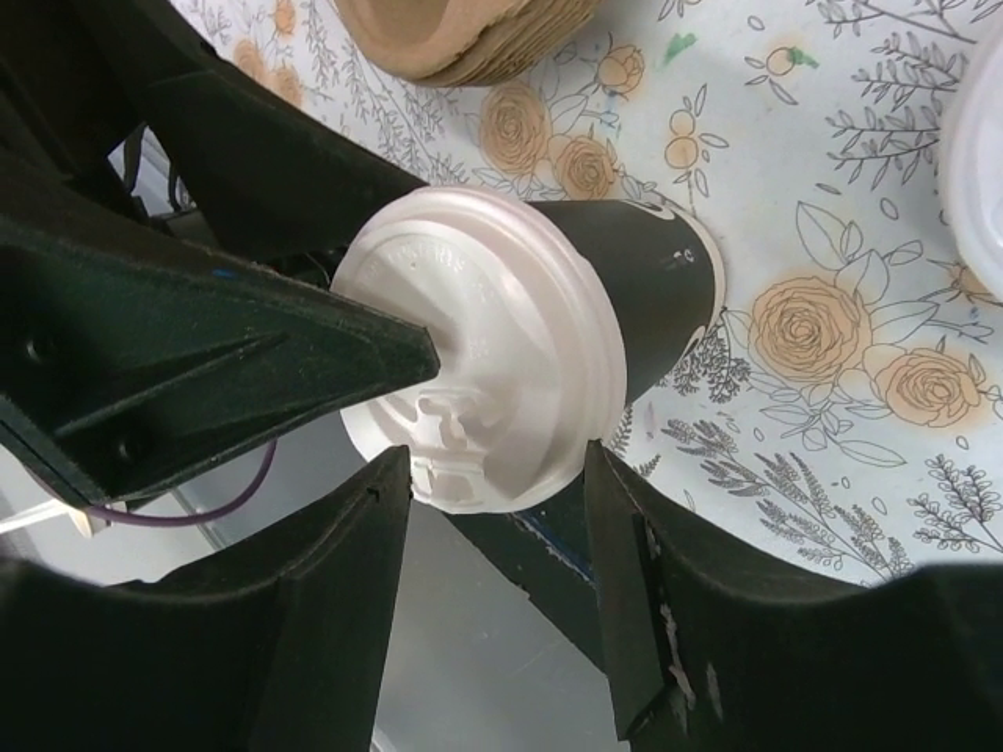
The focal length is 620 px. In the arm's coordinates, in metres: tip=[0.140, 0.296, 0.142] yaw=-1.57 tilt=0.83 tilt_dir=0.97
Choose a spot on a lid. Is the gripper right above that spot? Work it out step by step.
Lid: at (467, 265)
Going straight down, the gripper lands at: (513, 451)
Gap right in the image ≈ -0.016 m
Gap up in the image ≈ 0.044 m
Image right, in the arm's axes = (cos(yaw), sin(yaw)) = (cos(-1.57), sin(-1.57)) = (0.001, -1.000)
Image up, in the arm's axes = (-sin(yaw), cos(yaw)) = (1.000, 0.001)
Move = gap right * image right + gap up * image up = -0.016 * (0.001, -1.000) + 0.044 * (1.000, 0.001) = (0.044, 0.016) m
Goal = tip + move = (0.140, 0.296) + (0.044, 0.016) = (0.184, 0.312) m
Length of the move = sqrt(0.044^2 + 0.016^2) = 0.047 m
Lined up (within 0.02 m)? 0.047 >= 0.02, so no
